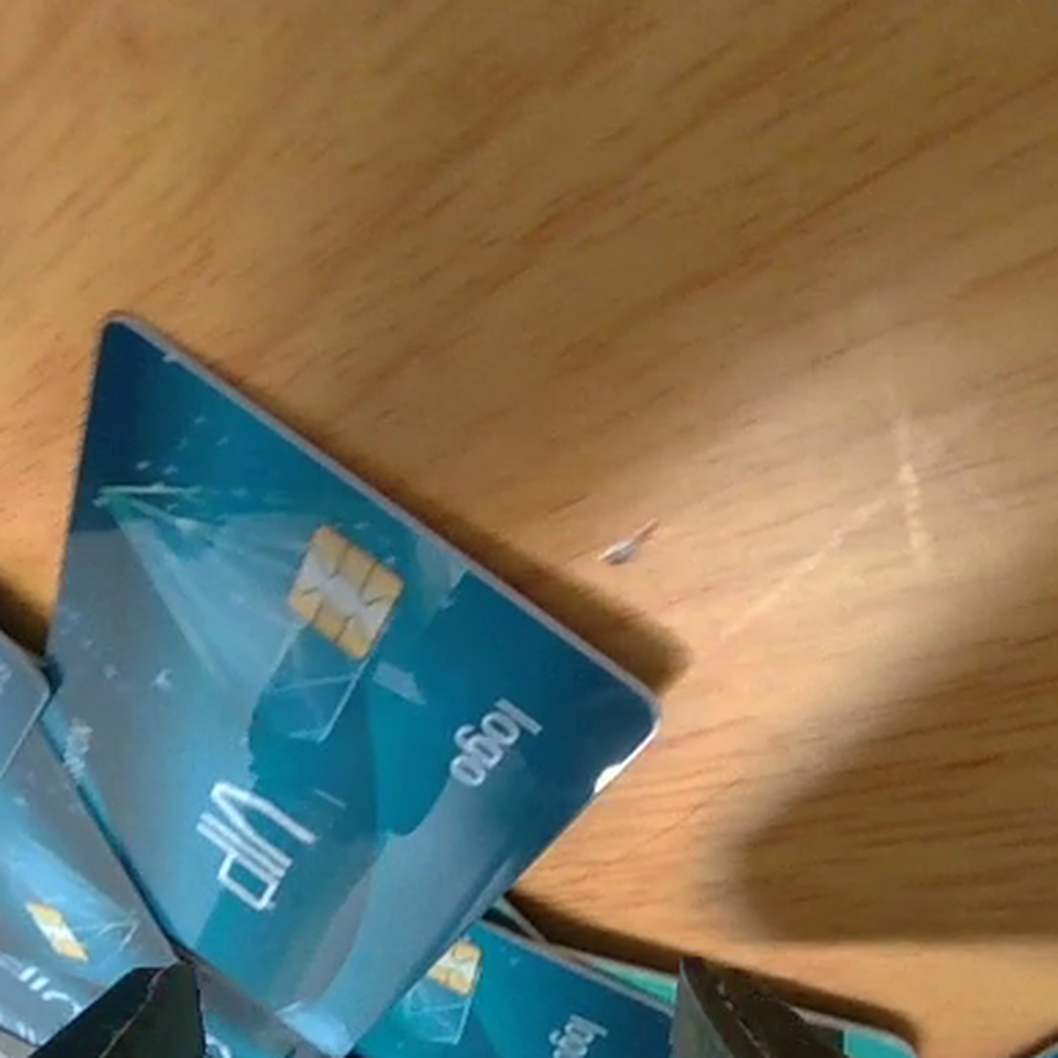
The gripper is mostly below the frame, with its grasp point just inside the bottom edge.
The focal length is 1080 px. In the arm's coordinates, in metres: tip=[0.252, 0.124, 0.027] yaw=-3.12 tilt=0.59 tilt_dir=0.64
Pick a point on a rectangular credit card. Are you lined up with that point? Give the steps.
Rectangular credit card: at (324, 733)
Going straight down, the gripper lands at: (517, 885)
Offset right in the picture ≈ -0.022 m
Offset up in the picture ≈ 0.011 m
Picture right, in the arm's axes = (cos(yaw), sin(yaw)) = (cos(-3.12), sin(-3.12)) = (-1.000, -0.022)
Picture up, in the arm's axes = (-sin(yaw), cos(yaw)) = (0.022, -1.000)
Move = offset right * picture right + offset up * picture up = -0.022 * (-1.000, -0.022) + 0.011 * (0.022, -1.000) = (0.022, -0.011) m
New position = tip + move = (0.252, 0.124) + (0.022, -0.011) = (0.274, 0.113) m
Length of the move = sqrt(0.022^2 + (-0.011)^2) = 0.025 m
Lined up (within 0.02 m)? 0.025 >= 0.02, so no
